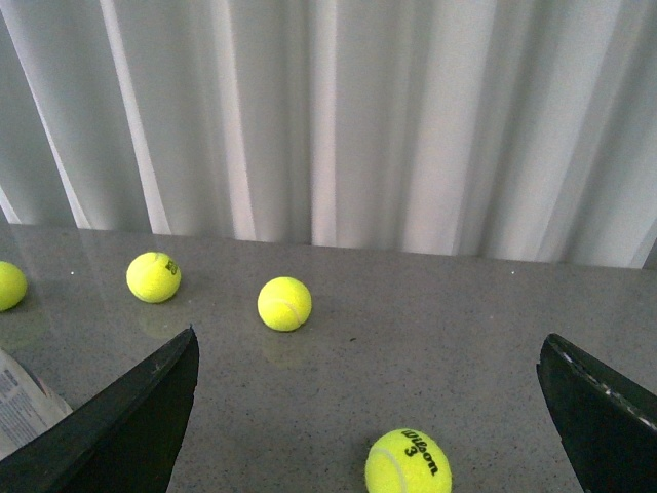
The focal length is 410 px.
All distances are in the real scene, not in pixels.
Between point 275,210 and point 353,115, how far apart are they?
0.209m

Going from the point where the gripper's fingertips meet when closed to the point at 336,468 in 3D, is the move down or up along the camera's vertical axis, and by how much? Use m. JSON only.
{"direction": "down", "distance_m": 0.173}

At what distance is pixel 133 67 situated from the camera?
0.581 metres

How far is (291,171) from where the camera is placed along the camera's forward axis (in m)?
0.676

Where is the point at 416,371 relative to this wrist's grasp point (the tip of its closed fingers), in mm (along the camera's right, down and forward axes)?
(92, 114, 366)

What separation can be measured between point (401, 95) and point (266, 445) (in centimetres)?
48.8

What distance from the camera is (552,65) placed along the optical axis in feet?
1.808

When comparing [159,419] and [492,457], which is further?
[492,457]

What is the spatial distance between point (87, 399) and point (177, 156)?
397 mm

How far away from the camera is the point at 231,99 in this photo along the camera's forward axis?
0.595 metres

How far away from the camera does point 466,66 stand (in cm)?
54.8

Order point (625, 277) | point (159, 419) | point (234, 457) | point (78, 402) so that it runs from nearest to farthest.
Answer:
point (159, 419) < point (234, 457) < point (78, 402) < point (625, 277)

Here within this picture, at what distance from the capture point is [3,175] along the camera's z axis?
70.8cm

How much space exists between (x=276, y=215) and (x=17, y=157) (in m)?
0.453

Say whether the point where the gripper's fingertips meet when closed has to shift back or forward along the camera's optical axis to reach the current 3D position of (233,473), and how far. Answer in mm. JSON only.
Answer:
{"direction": "forward", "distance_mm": 259}

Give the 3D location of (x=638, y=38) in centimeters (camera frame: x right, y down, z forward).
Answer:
(39.8, -27.4, 52.2)

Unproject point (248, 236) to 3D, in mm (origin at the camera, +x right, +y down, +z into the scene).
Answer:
(-142, -26, 725)

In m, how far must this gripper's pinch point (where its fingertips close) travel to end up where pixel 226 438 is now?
0.346

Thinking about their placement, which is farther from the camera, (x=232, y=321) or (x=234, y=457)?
(x=232, y=321)

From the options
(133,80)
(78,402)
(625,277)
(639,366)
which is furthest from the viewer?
(625,277)

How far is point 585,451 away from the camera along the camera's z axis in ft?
0.273

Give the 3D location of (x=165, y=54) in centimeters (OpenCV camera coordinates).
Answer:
(-23.9, -28.8, 59.3)

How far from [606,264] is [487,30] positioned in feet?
1.436

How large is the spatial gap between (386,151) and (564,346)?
57.4cm

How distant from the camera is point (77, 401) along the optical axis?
1.394 feet

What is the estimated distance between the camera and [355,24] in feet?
1.752
